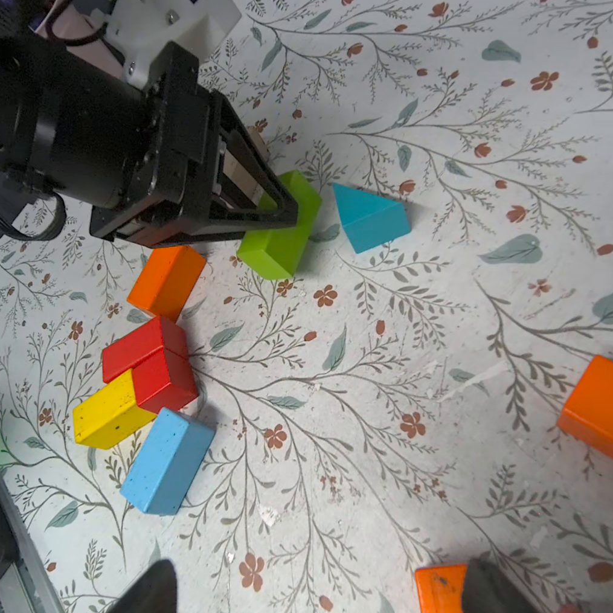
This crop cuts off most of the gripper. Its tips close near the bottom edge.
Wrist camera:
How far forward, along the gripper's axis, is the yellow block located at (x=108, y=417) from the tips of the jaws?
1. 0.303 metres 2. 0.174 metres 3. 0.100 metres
2

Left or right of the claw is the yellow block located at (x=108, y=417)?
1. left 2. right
1

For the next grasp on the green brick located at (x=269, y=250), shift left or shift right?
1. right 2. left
2

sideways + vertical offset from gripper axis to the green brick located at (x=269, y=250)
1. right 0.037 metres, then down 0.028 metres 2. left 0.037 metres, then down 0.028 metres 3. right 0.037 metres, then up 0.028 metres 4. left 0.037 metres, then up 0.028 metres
4

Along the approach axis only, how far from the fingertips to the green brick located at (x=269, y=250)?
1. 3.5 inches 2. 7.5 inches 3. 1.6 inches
2

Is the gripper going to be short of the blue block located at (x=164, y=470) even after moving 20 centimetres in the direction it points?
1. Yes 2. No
2

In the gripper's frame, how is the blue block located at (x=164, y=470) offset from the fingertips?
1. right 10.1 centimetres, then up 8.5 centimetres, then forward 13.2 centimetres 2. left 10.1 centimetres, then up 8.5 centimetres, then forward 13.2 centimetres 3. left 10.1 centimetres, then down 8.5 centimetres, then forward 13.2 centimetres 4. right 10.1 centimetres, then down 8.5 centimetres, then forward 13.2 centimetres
3

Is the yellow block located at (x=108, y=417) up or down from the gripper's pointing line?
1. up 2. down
2

